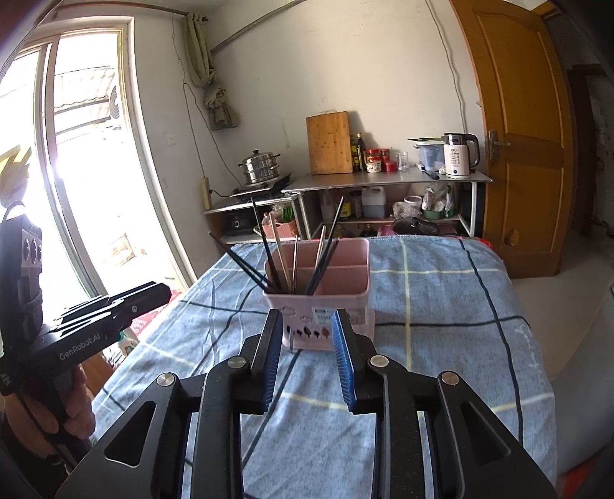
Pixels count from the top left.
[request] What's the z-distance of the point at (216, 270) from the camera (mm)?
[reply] Roughly 659 mm from the viewpoint.
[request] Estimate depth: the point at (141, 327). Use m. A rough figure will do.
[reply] Roughly 1.52 m.
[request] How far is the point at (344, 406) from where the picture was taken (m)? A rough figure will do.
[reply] Roughly 0.25 m from the viewpoint.
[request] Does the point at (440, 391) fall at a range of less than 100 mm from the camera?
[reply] Yes
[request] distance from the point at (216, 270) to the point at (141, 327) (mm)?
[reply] I get 1473 mm.
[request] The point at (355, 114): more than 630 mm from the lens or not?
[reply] Yes
